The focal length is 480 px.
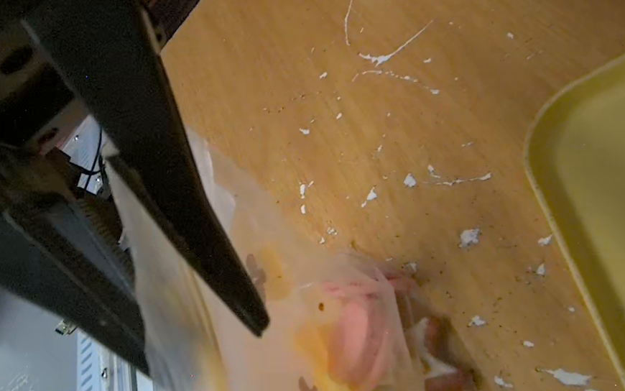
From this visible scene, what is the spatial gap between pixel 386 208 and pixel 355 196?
24mm

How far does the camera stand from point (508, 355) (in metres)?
0.23

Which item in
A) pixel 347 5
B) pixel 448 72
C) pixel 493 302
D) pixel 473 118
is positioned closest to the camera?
pixel 493 302

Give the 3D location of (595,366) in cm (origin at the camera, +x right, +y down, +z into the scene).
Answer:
(10.6, 6.3, 21.6)

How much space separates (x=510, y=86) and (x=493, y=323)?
12.0 cm

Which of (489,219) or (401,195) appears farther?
(401,195)

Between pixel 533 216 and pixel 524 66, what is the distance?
8.1 centimetres

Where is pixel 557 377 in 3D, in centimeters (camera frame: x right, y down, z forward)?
(9.5, 6.9, 22.1)

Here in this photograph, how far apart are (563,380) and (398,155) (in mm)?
141

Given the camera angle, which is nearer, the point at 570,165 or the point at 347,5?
the point at 570,165

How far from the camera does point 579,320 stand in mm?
226

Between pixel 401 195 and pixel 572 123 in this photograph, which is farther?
pixel 401 195

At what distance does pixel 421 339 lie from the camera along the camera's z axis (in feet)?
0.84

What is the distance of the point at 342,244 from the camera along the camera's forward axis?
12.26 inches

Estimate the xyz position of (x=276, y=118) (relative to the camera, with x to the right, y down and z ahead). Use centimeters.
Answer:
(-3.3, -5.9, 40.4)

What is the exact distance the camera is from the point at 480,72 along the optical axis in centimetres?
30.3

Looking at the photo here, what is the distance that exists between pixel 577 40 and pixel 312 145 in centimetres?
16.2

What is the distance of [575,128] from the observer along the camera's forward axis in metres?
0.26

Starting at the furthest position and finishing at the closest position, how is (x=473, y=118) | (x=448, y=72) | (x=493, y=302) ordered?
(x=448, y=72) > (x=473, y=118) > (x=493, y=302)

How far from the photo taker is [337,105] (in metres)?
0.36

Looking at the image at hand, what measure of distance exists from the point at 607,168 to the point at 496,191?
4.5 cm

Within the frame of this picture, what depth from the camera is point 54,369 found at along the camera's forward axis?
1.533 ft

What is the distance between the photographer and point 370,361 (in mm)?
218
